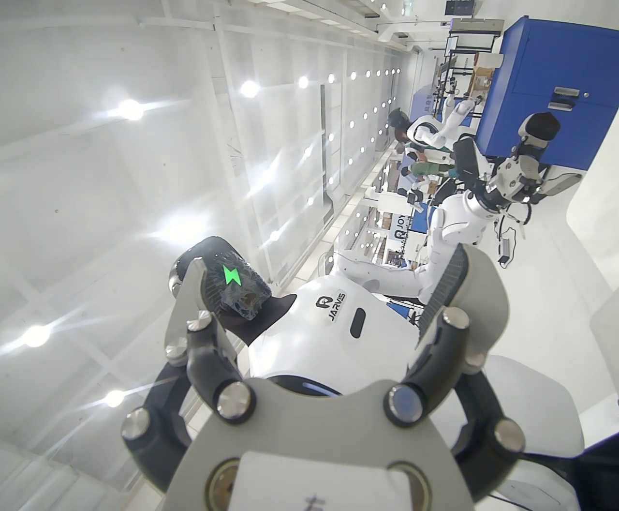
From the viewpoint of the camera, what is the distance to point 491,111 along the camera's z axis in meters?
1.30

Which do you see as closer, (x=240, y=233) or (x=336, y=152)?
(x=240, y=233)

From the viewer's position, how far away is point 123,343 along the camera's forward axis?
3100 millimetres

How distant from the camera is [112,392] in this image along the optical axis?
301.4cm

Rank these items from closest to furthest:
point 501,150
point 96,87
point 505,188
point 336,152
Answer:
point 505,188 < point 501,150 < point 96,87 < point 336,152

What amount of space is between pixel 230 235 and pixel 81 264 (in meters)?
2.19

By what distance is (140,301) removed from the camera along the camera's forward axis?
3.23m

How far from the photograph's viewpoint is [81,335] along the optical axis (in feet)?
8.74

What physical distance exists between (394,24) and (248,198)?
7.32 meters

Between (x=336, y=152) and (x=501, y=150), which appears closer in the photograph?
(x=501, y=150)

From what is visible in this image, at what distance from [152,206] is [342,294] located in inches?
143.26

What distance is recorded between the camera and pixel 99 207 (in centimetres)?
264.7

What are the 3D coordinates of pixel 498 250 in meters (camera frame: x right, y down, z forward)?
(1.935, 0.061, 2.473)

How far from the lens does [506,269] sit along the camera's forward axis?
2.30 meters

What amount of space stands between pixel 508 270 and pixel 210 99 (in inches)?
179.11

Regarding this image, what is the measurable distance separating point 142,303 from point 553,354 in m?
4.45

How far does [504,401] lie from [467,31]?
6285 millimetres

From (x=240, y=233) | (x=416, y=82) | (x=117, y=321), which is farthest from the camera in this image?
(x=416, y=82)

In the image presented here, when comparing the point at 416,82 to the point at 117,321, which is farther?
the point at 416,82

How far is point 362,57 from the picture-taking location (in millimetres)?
6716

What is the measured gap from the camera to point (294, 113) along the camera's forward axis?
5.08m

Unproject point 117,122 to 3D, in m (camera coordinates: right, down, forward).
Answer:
(-2.491, -1.509, 2.620)

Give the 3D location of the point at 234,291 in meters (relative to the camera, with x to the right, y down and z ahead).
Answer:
(-0.190, 0.107, 0.521)
